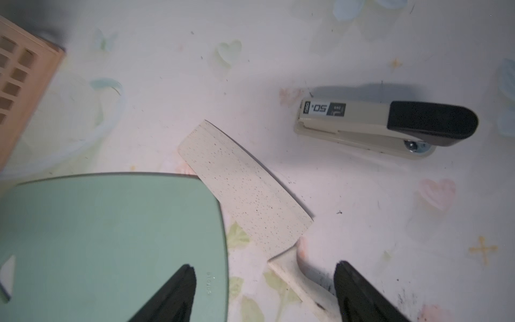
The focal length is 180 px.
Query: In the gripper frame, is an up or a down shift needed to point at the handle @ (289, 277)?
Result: To aim directly at the handle @ (289, 277), the end effector must shift, in its own frame, down.
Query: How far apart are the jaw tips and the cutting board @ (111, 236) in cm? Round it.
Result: I'd put it at 25 cm.
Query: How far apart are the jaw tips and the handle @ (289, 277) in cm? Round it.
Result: I'd put it at 14 cm.
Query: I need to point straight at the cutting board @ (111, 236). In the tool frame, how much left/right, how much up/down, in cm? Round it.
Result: It's 20 cm left and 10 cm down in the gripper's frame.
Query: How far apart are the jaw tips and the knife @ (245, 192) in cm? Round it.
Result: I'd put it at 13 cm.
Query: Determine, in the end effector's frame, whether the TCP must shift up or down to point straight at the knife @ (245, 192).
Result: In gripper coordinates, pointing straight at the knife @ (245, 192) requires the gripper to move down.
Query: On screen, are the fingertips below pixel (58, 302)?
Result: No.
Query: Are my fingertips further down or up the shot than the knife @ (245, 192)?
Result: The fingertips are further down in the shot.
